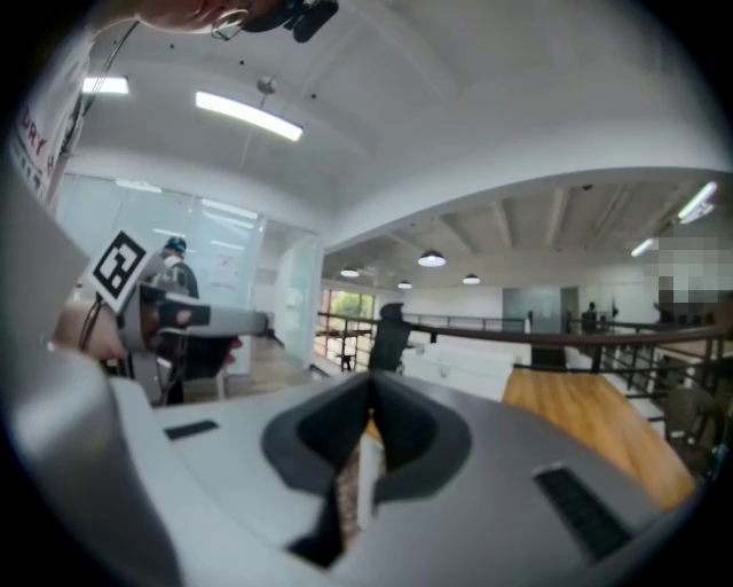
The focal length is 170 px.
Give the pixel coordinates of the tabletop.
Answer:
(589,412)

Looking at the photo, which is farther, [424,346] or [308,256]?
[308,256]

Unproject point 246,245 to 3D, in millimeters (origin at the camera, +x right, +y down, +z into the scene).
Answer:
(-1769, -603, 2083)

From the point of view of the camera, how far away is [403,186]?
1.86m

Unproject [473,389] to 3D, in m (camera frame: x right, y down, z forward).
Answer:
(0.289, 0.287, 0.405)

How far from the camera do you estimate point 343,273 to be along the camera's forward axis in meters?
5.55

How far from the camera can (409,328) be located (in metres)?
1.36

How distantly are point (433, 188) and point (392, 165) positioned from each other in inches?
35.95

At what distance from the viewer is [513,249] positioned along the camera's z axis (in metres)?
5.03

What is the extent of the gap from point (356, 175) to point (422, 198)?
5.363 ft

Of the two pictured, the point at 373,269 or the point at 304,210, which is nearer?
the point at 304,210

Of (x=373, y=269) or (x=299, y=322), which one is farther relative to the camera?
(x=373, y=269)

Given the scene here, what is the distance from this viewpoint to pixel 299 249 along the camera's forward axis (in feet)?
10.99

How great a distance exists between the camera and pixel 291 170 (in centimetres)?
252.6

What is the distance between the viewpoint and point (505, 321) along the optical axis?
17.246 ft

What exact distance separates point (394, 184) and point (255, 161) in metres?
2.32

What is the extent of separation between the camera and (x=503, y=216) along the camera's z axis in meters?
3.59

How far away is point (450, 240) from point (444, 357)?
17.813 ft
